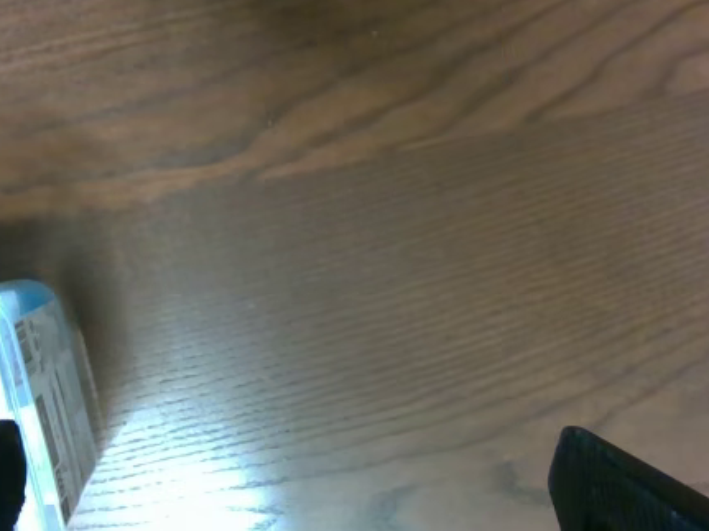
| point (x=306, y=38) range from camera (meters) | 0.268 |
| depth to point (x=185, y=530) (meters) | 0.279 |
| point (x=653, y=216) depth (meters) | 0.311 |
